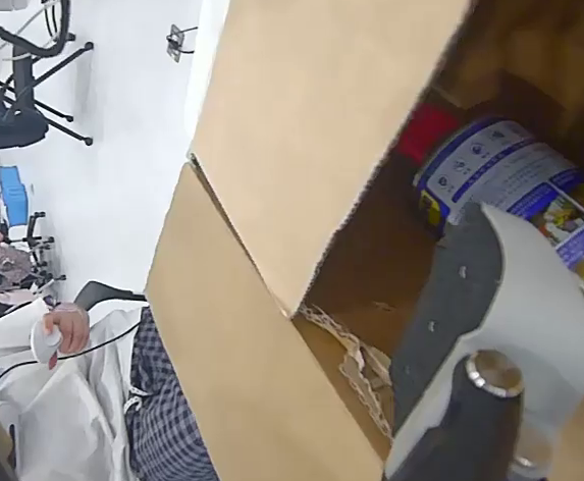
### the depth at pixel (264, 304)? Answer in centimeters. Just the number.
22.9

### Looking at this photo, what's the depth of pixel (75, 384)? Answer in centimeters. Just the number.
87.5

### Does the camera see pixel (58, 472) from a shorter distance than pixel (77, 25)?
yep

### Guess how far pixel (142, 200) is from the lens. Answer in centimeters. Just the number.
212.9

### Identify whichever of pixel (138, 31) and pixel (528, 13) lies farther from the camera.
pixel (138, 31)

### Distance of pixel (138, 31) relative to pixel (142, 200)? Answer in centimeters. Just the number.
74.1

### distance pixel (264, 304) and pixel (528, 13)
Answer in centimeters. Just the number.
19.5

### If you stretched a string from pixel (77, 25) straight to pixel (75, 384), how long would it be? Answer in centimeters. Just the number.
241.4

